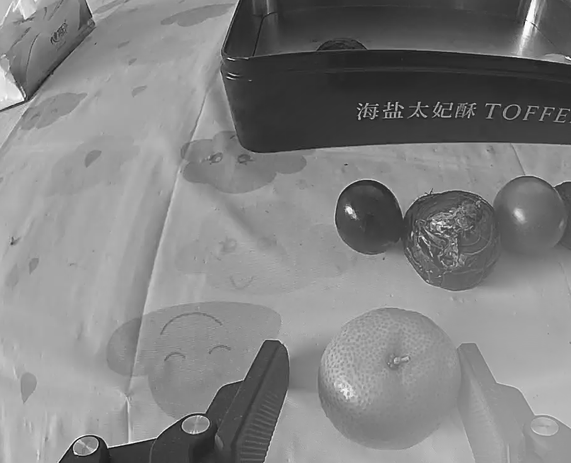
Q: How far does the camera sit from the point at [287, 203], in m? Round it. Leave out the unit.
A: 0.17
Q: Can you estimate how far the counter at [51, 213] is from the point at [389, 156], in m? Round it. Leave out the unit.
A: 0.18
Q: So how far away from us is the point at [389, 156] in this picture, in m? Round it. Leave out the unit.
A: 0.18
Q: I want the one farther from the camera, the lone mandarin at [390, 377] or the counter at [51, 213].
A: counter
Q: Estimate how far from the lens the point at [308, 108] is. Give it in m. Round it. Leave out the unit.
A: 0.17
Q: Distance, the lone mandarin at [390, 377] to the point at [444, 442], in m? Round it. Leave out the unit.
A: 0.04
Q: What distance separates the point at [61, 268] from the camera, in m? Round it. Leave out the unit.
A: 0.16
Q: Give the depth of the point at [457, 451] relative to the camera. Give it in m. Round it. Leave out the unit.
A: 0.10
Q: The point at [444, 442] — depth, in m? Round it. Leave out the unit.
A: 0.10
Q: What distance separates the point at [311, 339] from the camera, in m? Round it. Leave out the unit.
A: 0.13
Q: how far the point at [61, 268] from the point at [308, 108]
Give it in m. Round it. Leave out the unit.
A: 0.14
